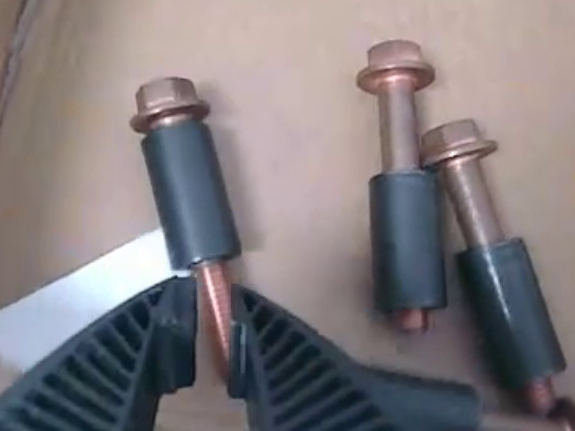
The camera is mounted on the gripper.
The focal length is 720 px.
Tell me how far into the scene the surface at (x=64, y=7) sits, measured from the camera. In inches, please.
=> 7.7 in
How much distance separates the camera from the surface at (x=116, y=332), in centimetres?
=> 11.1 cm
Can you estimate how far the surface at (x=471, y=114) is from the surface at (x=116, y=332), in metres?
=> 0.134 m
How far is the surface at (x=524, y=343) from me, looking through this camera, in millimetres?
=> 180 mm
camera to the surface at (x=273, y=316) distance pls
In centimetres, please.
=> 12.1 cm
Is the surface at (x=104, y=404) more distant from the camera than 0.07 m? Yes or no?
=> yes
